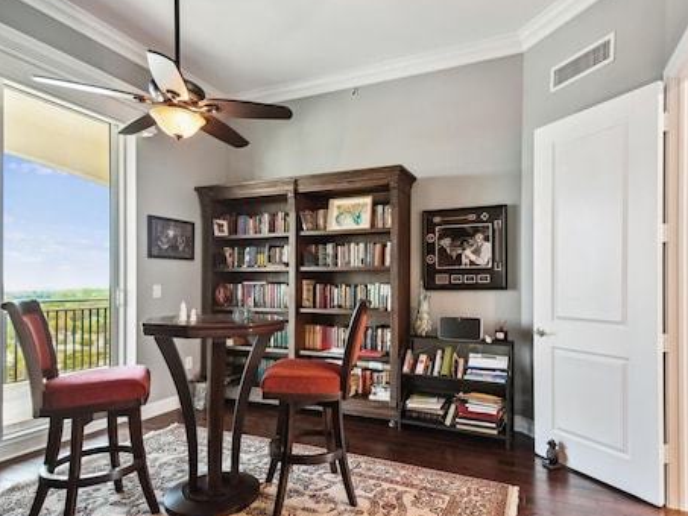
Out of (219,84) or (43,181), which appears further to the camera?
(219,84)

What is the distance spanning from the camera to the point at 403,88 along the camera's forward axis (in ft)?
12.2

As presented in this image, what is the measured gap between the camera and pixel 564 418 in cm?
249

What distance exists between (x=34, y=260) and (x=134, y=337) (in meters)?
0.89

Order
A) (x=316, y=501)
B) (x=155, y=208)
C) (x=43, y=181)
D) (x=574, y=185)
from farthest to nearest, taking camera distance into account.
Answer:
1. (x=155, y=208)
2. (x=43, y=181)
3. (x=574, y=185)
4. (x=316, y=501)

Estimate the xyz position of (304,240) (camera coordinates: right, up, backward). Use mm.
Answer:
(-352, 151, -3818)

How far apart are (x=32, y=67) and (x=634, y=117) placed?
12.0ft

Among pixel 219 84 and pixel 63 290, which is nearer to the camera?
pixel 63 290

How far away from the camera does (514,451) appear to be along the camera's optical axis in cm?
270

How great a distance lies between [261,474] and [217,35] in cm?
318

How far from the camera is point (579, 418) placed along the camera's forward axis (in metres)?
2.39

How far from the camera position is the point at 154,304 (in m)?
3.61

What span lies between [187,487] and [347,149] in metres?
2.96

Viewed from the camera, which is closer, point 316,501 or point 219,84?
point 316,501

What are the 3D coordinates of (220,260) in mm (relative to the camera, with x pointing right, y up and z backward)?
(-1225, -34, -4219)

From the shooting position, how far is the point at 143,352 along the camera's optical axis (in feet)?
11.4

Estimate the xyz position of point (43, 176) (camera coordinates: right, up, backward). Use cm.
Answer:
(-215, 57, -310)

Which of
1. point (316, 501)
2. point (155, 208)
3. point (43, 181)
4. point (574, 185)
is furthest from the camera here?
point (155, 208)

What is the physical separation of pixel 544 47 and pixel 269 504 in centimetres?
345

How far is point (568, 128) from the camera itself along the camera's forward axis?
2.56 metres

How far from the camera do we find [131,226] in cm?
349

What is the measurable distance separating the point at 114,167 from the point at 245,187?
1049mm

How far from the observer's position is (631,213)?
2.20 meters
